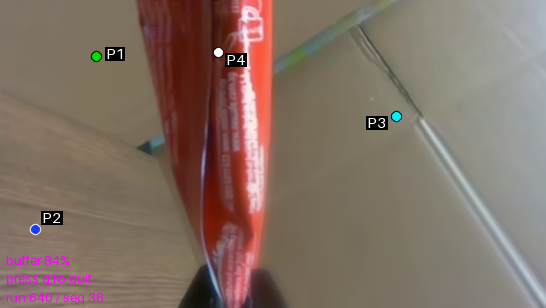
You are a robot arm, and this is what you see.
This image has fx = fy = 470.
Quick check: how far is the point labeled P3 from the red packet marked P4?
745 mm

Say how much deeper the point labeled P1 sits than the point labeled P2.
120 mm

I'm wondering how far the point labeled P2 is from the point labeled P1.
237 mm

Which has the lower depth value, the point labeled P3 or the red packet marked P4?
the red packet marked P4

